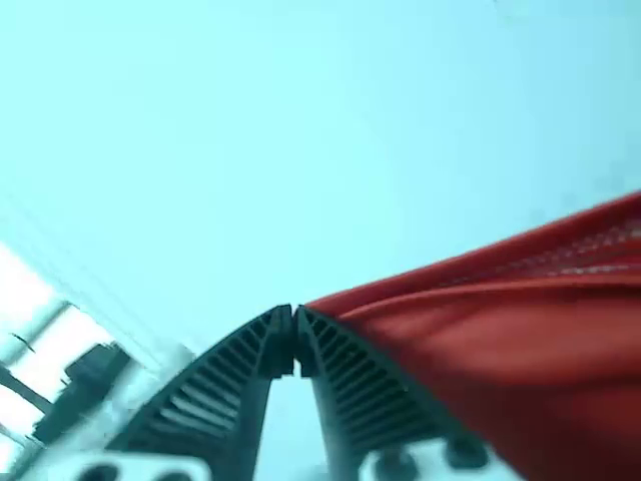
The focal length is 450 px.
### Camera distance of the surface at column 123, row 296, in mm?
543

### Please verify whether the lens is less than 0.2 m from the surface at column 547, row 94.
No

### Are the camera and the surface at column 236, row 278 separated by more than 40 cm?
Yes

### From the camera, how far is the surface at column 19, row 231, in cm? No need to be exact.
49

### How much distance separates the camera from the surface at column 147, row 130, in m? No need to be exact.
0.46

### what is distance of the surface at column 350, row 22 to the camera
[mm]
421

